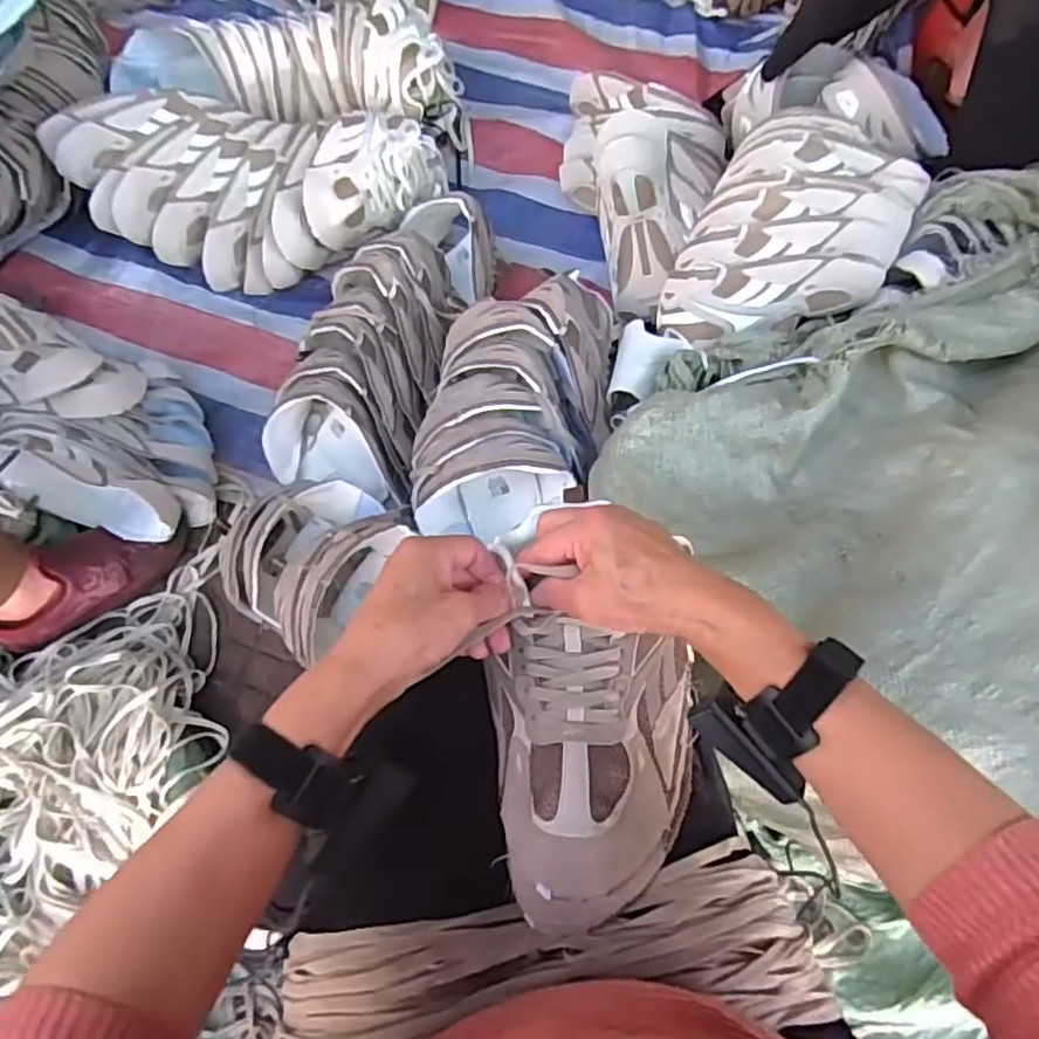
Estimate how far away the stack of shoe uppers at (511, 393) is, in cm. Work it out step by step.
Endpoints: (491, 300), (491, 543)
Physical size ≈ 27.9 cm
Apparent size = 543 − 300 = 243 px
Focal length ≈ 710 px
Distance = focal length × physical size / apparent size = 710 × 27.9 / 243 = 81.5 cm
